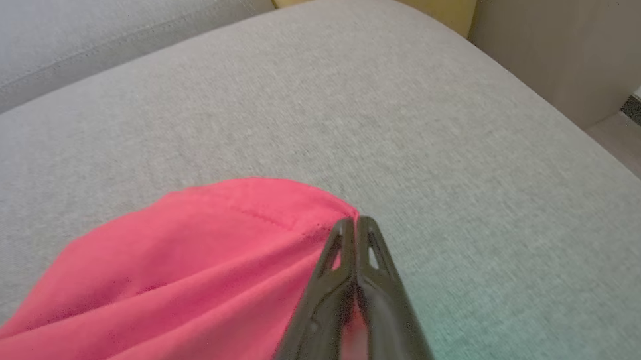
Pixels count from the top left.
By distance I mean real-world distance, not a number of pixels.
Input: How far from the spot at pixel column 258, row 160 is the spot at pixel column 196, row 225? Use a full sentence.
Output: The spot at pixel column 258, row 160 lies at a distance from the spot at pixel column 196, row 225 of about 6.1 centimetres.
Input: Find the distance between the spot at pixel column 178, row 277 and the camera. Use a full sentence.
Output: By my estimate, the spot at pixel column 178, row 277 is 13.6 centimetres from the camera.
Input: How much distance lies between the spot at pixel column 452, row 225 and the spot at pixel column 178, row 277, point to point? Use a full sentence.
Output: Taking depth into account, the spot at pixel column 452, row 225 and the spot at pixel column 178, row 277 are 12.5 centimetres apart.
Input: For the spot at pixel column 258, row 160 and the spot at pixel column 452, row 225, how much farther from the camera is the first? Use a full sentence.
Output: The depth of the spot at pixel column 258, row 160 minus the depth of the spot at pixel column 452, row 225 comes out to 4.0 centimetres.
Input: How far does the spot at pixel column 196, row 225 lie from the point of view of this shot? Use a full sentence.
Output: From the lens, the spot at pixel column 196, row 225 is about 14.6 centimetres away.
Input: Is the spot at pixel column 16, row 268 in front of the spot at pixel column 495, row 318, as seen from the camera?
Output: No
Input: How far apart, point to point, are the spot at pixel column 16, row 268 and the spot at pixel column 495, row 318? Use a full sentence.
Output: From the spot at pixel column 16, row 268 to the spot at pixel column 495, row 318 it is 23.4 centimetres.
